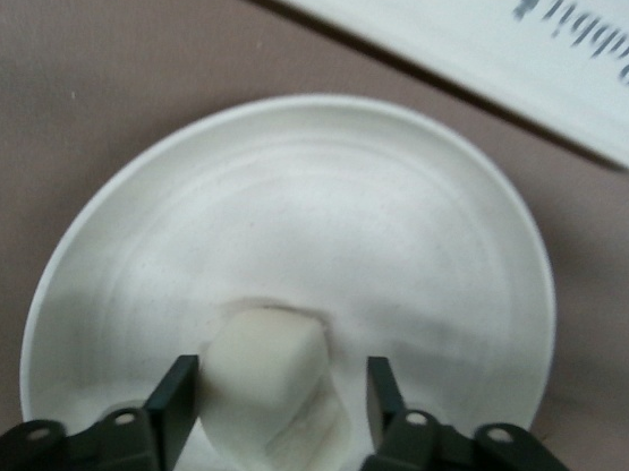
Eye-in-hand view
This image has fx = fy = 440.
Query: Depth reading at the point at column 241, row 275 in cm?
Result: Roughly 16.3 centimeters.
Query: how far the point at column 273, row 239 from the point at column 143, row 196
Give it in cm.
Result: Somewhere around 4.8 centimeters.
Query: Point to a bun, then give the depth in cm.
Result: column 268, row 386, 14.1 centimeters
